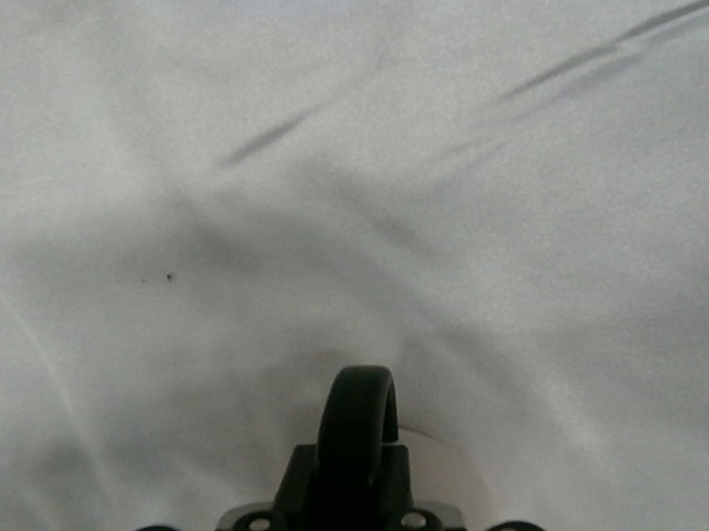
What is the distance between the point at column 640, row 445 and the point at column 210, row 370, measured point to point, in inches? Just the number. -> 6.4
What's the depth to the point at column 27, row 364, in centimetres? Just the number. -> 24.0
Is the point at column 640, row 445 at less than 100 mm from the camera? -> nope
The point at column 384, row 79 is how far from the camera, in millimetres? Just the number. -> 188
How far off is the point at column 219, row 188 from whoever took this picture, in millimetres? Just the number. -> 207
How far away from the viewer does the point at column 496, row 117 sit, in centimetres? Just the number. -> 18.4
